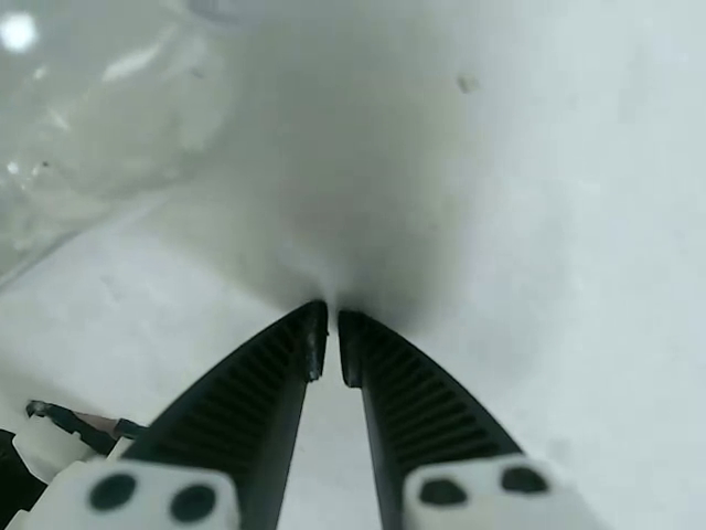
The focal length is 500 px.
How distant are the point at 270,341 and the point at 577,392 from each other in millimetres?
71

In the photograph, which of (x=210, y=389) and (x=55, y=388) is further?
(x=55, y=388)

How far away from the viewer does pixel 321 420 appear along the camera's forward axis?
0.556ft

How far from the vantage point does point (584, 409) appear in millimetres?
118

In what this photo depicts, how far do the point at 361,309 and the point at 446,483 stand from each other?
0.171 ft

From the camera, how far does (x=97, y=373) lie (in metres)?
0.190

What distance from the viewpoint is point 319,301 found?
0.408ft

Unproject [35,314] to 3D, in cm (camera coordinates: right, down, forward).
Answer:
(-11.5, 1.7, 17.6)

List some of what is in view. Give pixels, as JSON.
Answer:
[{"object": "clear bottle", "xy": [100, 110]}]

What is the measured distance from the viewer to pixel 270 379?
0.339 ft

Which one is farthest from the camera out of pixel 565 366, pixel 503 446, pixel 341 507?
pixel 341 507

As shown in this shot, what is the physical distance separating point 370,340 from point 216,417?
3.8cm

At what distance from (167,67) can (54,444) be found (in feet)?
0.669

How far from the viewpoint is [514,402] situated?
125 millimetres

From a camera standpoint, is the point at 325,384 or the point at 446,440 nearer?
the point at 446,440

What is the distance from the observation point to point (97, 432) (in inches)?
8.98

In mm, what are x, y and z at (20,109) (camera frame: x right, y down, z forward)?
(-78, -36, 113)

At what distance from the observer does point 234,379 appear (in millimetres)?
101
